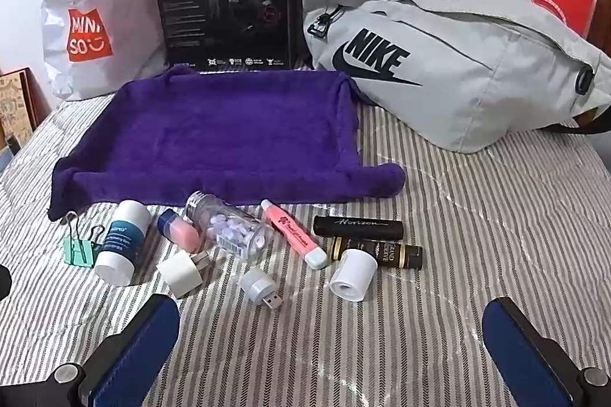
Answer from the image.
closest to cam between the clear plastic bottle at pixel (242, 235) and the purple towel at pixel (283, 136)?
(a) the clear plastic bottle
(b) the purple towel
a
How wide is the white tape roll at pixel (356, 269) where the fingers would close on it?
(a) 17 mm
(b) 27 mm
b
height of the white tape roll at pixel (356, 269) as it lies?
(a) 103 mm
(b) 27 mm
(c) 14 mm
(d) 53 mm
b
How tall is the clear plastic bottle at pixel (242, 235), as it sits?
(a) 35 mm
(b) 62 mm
a
